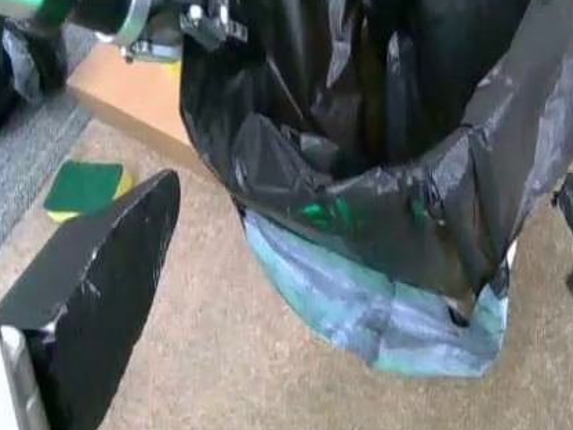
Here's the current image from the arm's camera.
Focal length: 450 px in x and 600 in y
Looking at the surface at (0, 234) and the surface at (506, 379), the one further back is the surface at (0, 234).
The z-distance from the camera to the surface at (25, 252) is 0.67 m.
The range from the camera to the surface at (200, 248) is 0.60 m.
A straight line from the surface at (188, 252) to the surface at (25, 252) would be 0.25 m long.
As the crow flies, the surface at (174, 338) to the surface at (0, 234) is 0.33 m.
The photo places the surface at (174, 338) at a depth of 0.55 m.
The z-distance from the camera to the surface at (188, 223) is 0.63 m.
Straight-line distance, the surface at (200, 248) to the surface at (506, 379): 0.38 m.
